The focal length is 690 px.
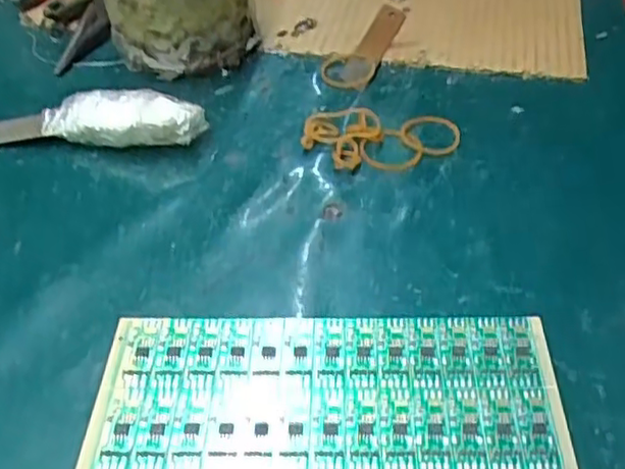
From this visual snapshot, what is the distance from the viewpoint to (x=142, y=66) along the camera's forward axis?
411 millimetres

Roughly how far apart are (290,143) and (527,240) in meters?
0.130

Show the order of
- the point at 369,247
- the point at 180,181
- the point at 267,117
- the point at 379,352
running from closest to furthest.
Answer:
1. the point at 379,352
2. the point at 369,247
3. the point at 180,181
4. the point at 267,117

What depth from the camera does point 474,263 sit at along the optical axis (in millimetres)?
296

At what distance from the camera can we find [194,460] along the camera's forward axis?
23.5cm

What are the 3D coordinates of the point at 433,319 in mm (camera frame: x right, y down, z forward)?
(48, 34, 271)

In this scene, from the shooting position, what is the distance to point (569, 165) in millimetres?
343

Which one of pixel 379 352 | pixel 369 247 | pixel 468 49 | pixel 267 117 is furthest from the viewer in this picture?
pixel 468 49

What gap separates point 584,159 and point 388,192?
0.106 metres

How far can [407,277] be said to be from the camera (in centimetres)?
29.0

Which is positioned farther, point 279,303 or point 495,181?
point 495,181

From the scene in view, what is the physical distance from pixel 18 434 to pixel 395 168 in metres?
0.203

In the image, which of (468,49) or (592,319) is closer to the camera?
(592,319)

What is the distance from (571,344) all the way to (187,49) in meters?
0.264

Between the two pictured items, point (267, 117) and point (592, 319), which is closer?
point (592, 319)

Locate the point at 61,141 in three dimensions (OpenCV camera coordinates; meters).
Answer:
(-0.129, -0.048, 0.364)

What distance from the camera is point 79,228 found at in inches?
12.60

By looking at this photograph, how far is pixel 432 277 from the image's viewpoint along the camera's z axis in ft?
0.950

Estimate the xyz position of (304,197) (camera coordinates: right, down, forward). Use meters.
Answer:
(-0.004, -0.018, 0.328)

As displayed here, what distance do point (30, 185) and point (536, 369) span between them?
249mm

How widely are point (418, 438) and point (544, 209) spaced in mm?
138

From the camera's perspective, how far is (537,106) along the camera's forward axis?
1.231ft

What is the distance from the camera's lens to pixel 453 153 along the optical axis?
0.350 metres
